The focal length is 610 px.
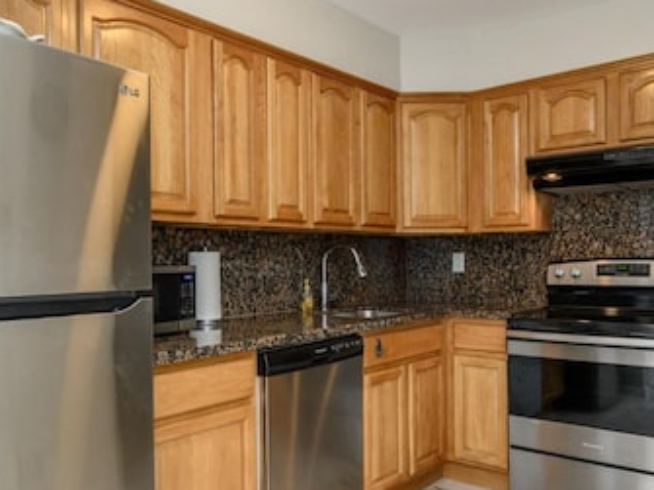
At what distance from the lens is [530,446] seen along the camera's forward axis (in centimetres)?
290

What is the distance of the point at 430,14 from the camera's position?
3.31m

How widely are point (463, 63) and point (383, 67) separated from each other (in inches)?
19.0

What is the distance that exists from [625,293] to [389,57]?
179cm

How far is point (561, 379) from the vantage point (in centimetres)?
280

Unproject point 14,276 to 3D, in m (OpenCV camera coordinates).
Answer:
(-0.64, 0.06, 1.21)

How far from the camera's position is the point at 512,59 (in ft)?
11.3

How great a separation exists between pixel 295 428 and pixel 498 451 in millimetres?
1281

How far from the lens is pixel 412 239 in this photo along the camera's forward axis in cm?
403

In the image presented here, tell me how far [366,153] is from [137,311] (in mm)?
1993

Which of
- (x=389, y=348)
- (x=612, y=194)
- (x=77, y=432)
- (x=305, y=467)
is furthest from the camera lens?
(x=612, y=194)

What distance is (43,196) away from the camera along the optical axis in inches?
49.7

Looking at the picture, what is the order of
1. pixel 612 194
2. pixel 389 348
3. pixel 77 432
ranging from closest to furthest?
pixel 77 432 → pixel 389 348 → pixel 612 194

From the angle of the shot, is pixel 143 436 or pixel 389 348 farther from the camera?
pixel 389 348

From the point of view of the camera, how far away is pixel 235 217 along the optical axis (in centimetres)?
249

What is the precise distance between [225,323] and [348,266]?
1075mm

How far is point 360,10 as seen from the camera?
323 centimetres

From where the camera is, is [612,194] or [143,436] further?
[612,194]

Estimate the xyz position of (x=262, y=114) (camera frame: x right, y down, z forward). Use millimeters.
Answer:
(-281, -559, 2637)

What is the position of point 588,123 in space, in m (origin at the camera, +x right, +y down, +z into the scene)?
(1.30, -0.60, 3.14)

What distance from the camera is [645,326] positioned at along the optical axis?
102 inches

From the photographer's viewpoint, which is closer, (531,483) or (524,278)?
(531,483)

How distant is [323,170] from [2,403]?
1973 mm
